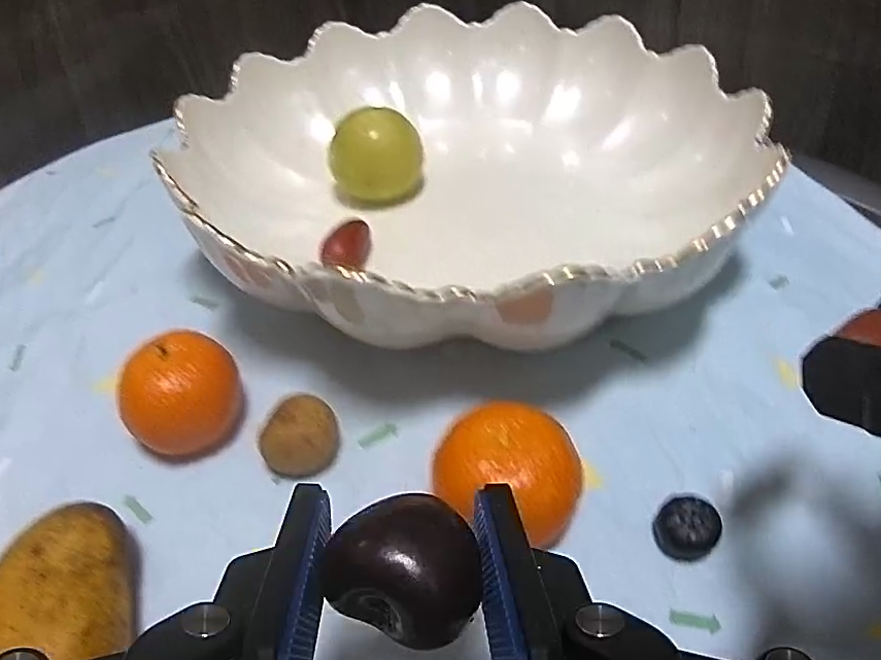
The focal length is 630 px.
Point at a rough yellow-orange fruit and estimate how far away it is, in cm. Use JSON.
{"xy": [61, 587], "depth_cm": 15.0}
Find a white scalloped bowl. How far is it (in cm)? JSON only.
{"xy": [594, 173], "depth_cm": 32.0}
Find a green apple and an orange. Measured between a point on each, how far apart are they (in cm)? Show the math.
Green apple: pixel (376, 154), depth ≈ 29.2 cm
Orange: pixel (502, 443), depth ≈ 17.3 cm
Difference across the image ≈ 12.3 cm
Depth difference = 29.2 − 17.3 = 11.9 cm
Straight-line distance = √(difference across the image² + depth difference²) = √(12.3² + 11.9²) = 17.1 cm
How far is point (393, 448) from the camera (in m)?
0.216
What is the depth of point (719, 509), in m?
0.181
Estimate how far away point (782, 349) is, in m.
0.225
